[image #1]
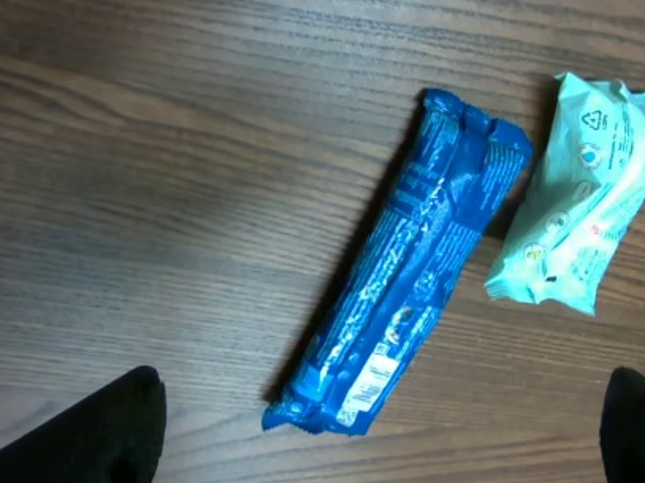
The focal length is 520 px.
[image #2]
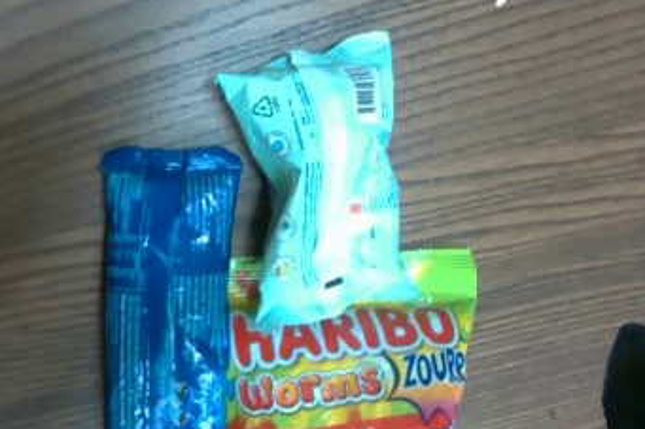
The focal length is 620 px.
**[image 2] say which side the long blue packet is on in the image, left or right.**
left

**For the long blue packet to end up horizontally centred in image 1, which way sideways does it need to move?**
left

